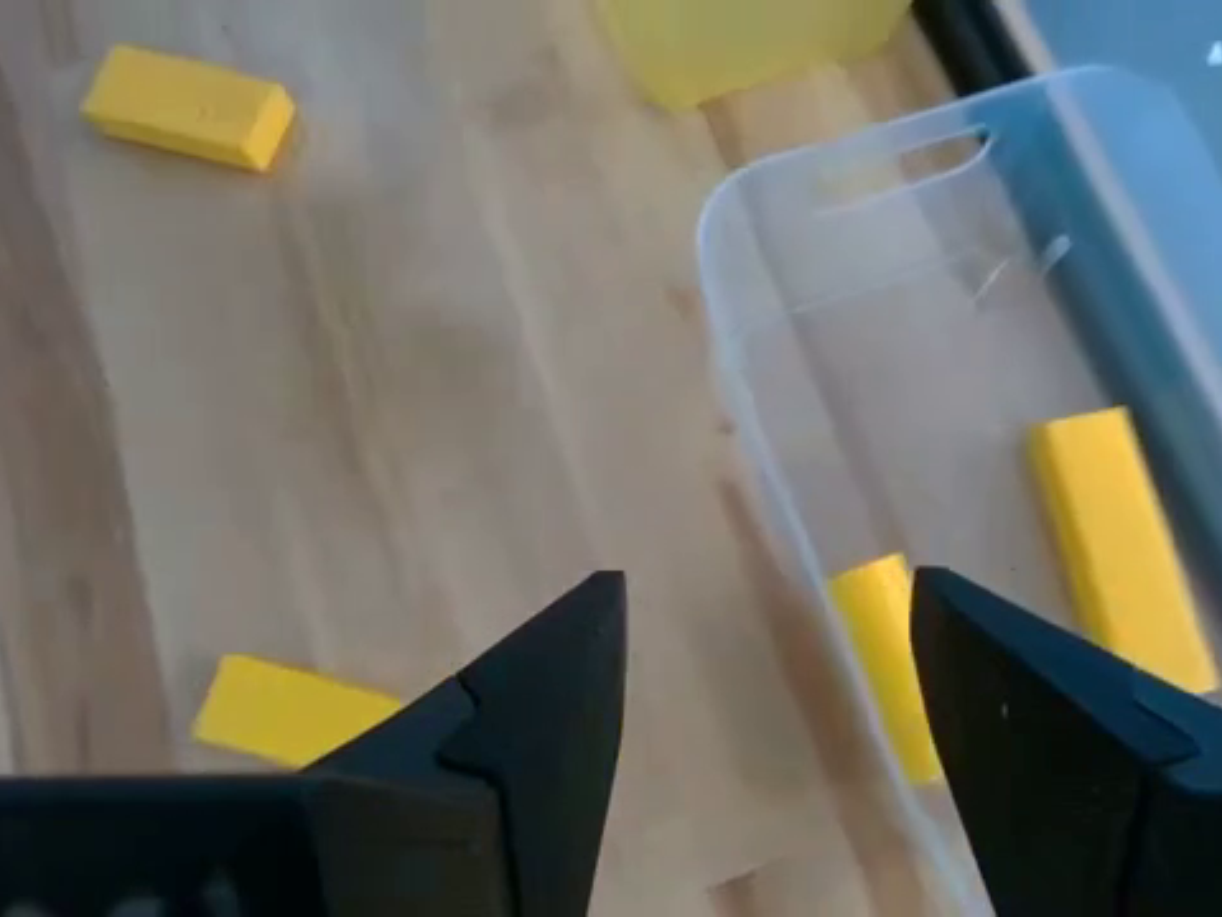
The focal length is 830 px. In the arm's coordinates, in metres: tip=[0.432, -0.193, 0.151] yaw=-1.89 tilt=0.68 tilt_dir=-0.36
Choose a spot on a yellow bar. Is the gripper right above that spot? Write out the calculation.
Yellow bar: pixel (1129, 584)
Spot straight below the gripper: (714, 680)
Gap right in the picture ~ 0.125 m
Gap up in the picture ~ 0.028 m
Picture right, in the arm's axes = (cos(yaw), sin(yaw)) = (cos(-1.89), sin(-1.89)) = (-0.314, -0.949)
Picture up, in the arm's axes = (-sin(yaw), cos(yaw)) = (0.949, -0.314)
Move = gap right * picture right + gap up * picture up = 0.125 * (-0.314, -0.949) + 0.028 * (0.949, -0.314) = (-0.013, -0.127) m
New position = tip + move = (0.432, -0.193) + (-0.013, -0.127) = (0.419, -0.320) m
Length of the move = sqrt((-0.013)**2 + (-0.127)**2) = 0.128 m
Lined up (within 0.02 m)? 0.128 >= 0.02, so no
